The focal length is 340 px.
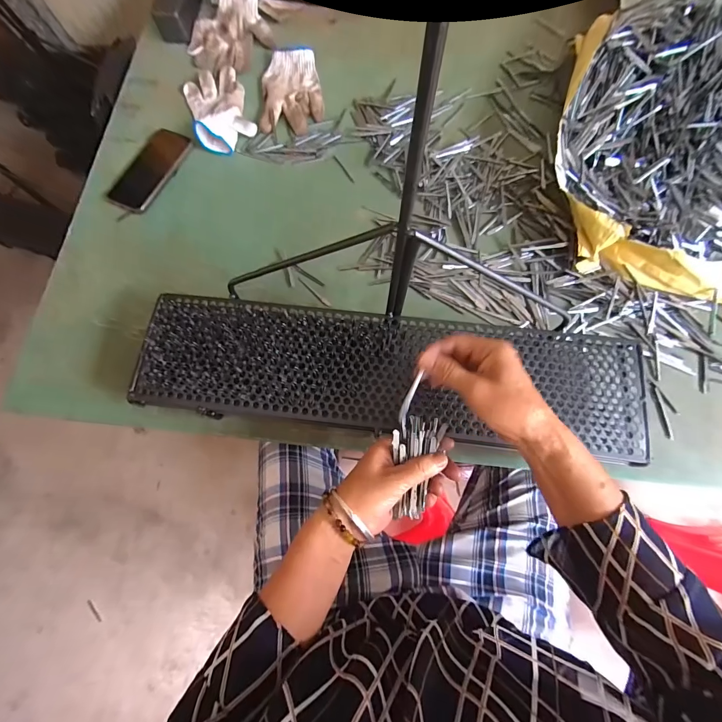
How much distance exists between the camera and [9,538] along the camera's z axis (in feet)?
3.514

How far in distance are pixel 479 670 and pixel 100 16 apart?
5.386ft

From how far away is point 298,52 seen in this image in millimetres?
631

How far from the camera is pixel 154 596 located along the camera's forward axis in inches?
38.55

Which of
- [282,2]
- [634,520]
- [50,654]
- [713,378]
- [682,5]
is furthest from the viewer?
[50,654]

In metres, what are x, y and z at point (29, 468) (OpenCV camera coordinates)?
(-1.076, 0.349, 1.109)

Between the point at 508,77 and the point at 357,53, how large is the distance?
295mm

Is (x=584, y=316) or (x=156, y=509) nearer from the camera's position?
(x=584, y=316)

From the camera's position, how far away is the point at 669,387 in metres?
0.463

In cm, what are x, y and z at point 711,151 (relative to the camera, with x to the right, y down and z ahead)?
(53.4, -31.9, 52.1)

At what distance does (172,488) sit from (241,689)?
3.002 feet

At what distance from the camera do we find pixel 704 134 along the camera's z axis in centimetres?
51.6

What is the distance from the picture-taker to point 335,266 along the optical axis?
0.525 m

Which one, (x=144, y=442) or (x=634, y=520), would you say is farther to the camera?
(x=144, y=442)

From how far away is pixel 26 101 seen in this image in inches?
43.88

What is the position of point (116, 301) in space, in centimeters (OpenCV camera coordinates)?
(-37.4, -9.2, 52.3)

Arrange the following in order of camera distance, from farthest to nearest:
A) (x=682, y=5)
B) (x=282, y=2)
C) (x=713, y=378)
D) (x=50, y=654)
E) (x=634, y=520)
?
(x=50, y=654), (x=282, y=2), (x=682, y=5), (x=713, y=378), (x=634, y=520)

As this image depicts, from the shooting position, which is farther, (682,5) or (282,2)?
(282,2)

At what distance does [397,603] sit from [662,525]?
0.976 metres

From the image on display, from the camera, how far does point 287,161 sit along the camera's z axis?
1.928 ft

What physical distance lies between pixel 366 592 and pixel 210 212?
60.8cm

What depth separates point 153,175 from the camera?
1.888 feet

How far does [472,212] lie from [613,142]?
0.226 metres
